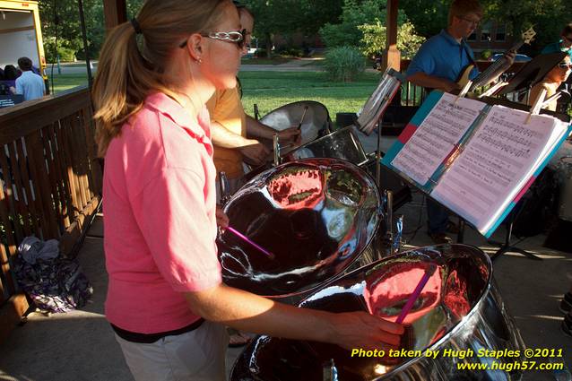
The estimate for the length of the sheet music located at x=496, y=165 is 0.32m.
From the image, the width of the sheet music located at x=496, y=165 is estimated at 0.17m.
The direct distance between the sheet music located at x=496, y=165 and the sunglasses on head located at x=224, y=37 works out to 0.83m.
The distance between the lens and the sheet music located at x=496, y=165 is 1.88m.
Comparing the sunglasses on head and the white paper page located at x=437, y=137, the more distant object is the white paper page.
